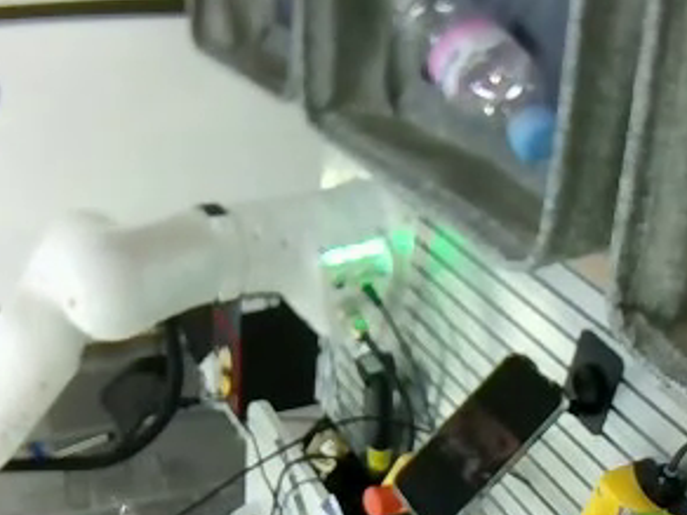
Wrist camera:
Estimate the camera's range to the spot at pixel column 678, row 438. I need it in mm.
around 631 millimeters

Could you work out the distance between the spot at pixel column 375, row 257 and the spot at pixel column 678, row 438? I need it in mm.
around 457 millimeters

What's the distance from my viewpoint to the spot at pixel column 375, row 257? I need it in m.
around 1.002 meters

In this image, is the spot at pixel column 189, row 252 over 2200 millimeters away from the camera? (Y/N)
N

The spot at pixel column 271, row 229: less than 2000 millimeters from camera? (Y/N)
Y

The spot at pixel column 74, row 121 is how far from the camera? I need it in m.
around 1.544 meters

